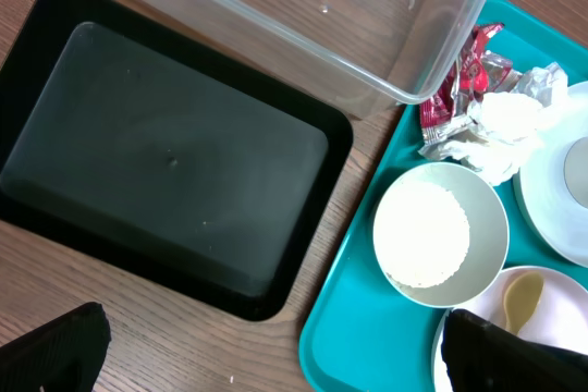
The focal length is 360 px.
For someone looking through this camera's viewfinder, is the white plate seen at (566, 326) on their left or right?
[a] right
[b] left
[a] right
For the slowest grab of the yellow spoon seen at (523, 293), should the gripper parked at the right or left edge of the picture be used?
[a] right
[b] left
[b] left
